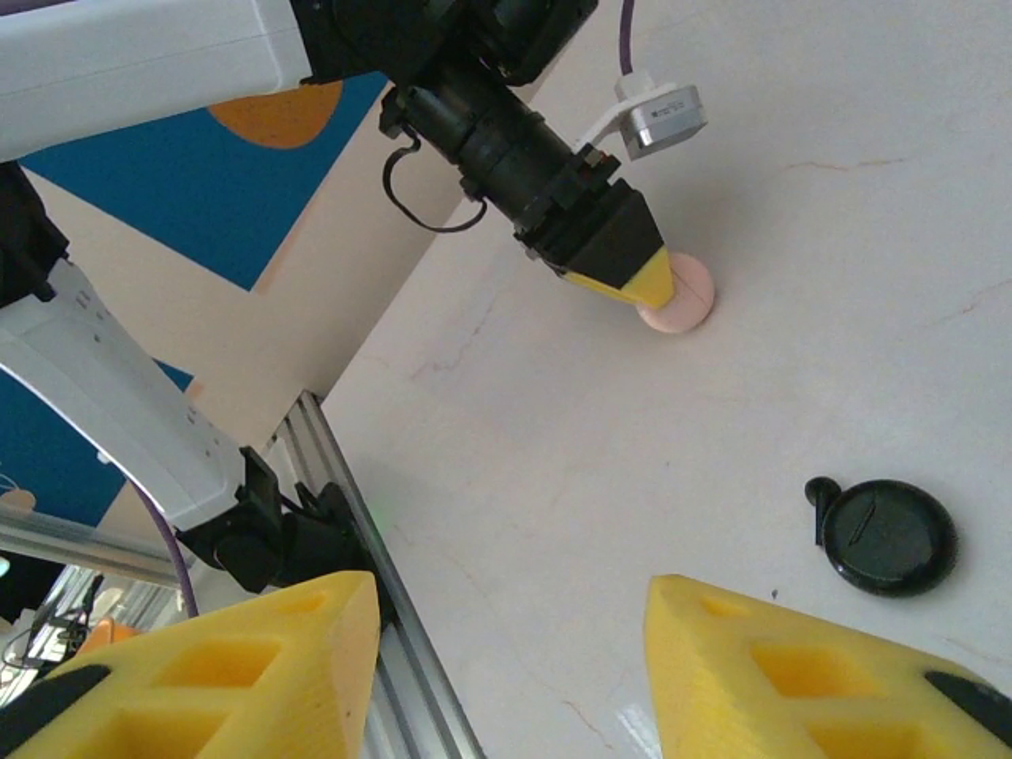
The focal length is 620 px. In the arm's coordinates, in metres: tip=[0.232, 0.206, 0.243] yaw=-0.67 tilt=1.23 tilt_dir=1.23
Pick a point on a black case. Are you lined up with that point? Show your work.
Black case: at (884, 536)
Where the gripper would land if lowered vertically: (928, 747)
Error right in the picture: about 0.015 m (measured parallel to the ground, though from here the point appears left of the landing spot)
Error up in the picture: about 0.072 m
Picture right, in the arm's axes = (cos(yaw), sin(yaw)) = (cos(-0.67), sin(-0.67)) = (0.784, -0.621)
Picture up, in the arm's axes = (-sin(yaw), cos(yaw)) = (0.621, 0.784)
Move = error right * picture right + error up * picture up = 0.015 * (0.784, -0.621) + 0.072 * (0.621, 0.784) = (0.056, 0.047) m
Target = tip + move = (0.232, 0.206) + (0.056, 0.047) = (0.288, 0.253) m
Length of the move = sqrt(0.056^2 + 0.047^2) = 0.073 m
Lined up (within 0.02 m)? 0.073 >= 0.02, so no
